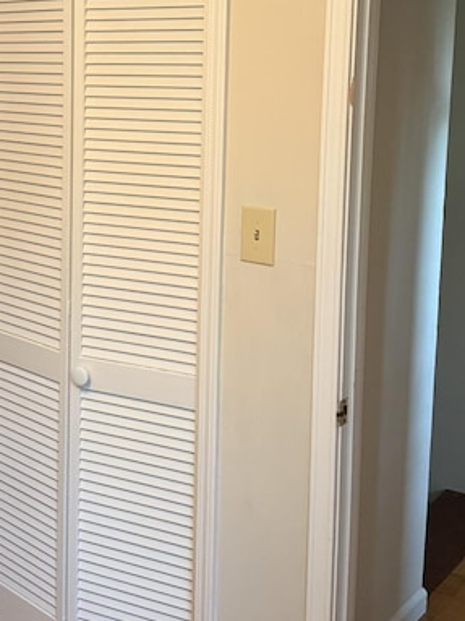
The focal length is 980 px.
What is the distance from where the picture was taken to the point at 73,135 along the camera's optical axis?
2.42 metres

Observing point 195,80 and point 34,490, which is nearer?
point 195,80

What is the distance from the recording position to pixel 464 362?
12.6 feet

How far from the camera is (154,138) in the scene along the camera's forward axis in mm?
2312

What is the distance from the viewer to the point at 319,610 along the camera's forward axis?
7.51ft

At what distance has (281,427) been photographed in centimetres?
225

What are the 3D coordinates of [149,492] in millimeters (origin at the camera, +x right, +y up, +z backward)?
(-209, -446, -2531)

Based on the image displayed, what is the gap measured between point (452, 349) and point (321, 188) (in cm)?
193

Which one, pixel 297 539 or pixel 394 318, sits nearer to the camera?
pixel 297 539

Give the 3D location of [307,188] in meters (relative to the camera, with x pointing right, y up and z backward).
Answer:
(0.16, 0.26, -2.09)

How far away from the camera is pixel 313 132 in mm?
2058

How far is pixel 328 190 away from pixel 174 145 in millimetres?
431

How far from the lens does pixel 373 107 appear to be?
2.16 metres

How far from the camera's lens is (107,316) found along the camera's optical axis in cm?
249

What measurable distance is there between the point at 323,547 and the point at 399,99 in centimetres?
112

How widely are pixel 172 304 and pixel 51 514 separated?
28.9 inches

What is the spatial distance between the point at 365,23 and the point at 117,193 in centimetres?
75

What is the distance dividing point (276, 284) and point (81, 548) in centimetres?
96

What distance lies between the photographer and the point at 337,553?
89.3 inches

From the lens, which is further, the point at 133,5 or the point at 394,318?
the point at 394,318

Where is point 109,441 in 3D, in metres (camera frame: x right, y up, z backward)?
(-0.32, -0.33, -2.56)
